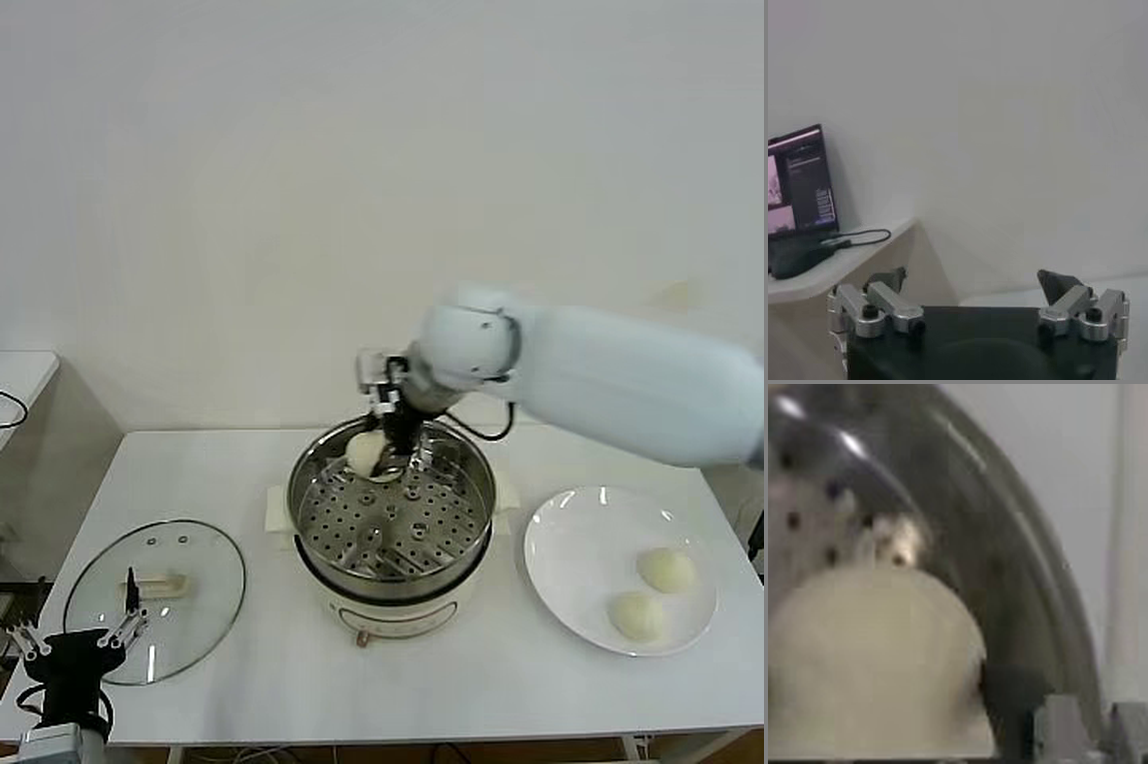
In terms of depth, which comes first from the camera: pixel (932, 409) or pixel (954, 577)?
pixel (932, 409)

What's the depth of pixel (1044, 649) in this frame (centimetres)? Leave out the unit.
32.7

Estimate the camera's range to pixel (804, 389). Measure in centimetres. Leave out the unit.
31.1

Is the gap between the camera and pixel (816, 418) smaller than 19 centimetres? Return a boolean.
false

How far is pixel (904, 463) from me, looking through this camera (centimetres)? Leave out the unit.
33.0

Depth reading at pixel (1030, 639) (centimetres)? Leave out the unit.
33.2

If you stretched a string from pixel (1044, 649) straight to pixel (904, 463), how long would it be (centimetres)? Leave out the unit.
9.5

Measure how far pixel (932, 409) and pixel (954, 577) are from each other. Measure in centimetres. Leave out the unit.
8.1

